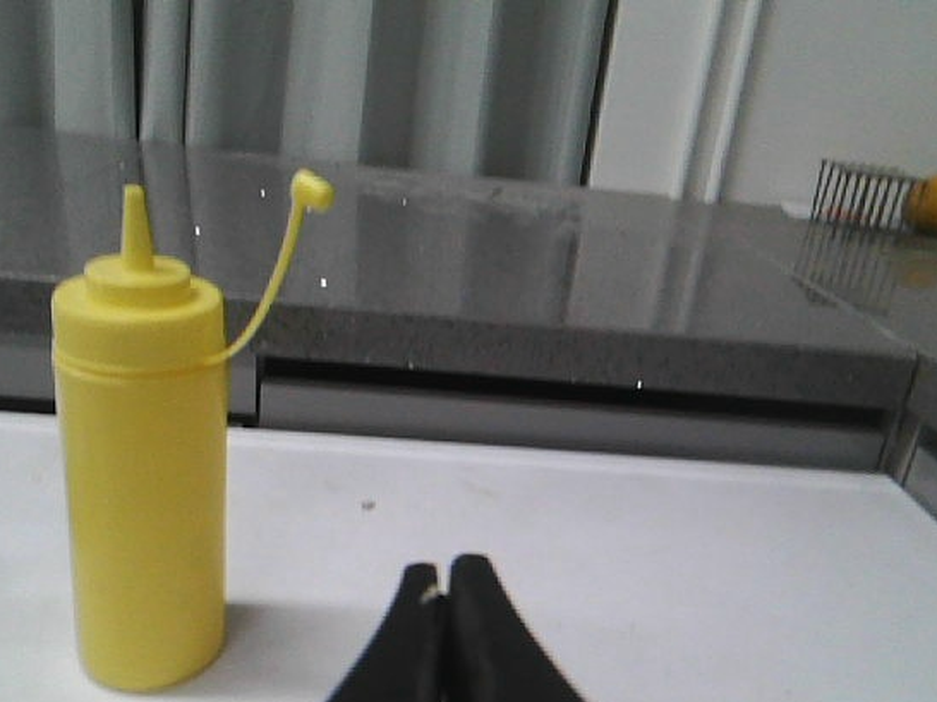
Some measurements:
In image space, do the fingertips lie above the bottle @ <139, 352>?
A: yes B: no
B

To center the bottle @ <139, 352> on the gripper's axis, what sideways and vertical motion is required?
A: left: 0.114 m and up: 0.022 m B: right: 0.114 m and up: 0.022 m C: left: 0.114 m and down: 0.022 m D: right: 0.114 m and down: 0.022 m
C

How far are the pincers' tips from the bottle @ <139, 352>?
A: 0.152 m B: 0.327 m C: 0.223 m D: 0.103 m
C

